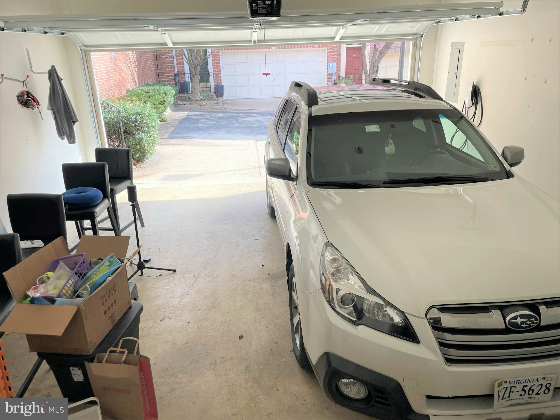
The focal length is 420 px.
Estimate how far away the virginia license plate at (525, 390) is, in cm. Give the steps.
Endpoints: (494, 395), (555, 384)
Physical span ≈ 27.7 cm
Span in pixels = √((555 − 494)² + (395 − 384)²) = 62 px
Depth = focal length × physical span / span in pixels = 420 × 27.7 / 62 = 187.6 cm
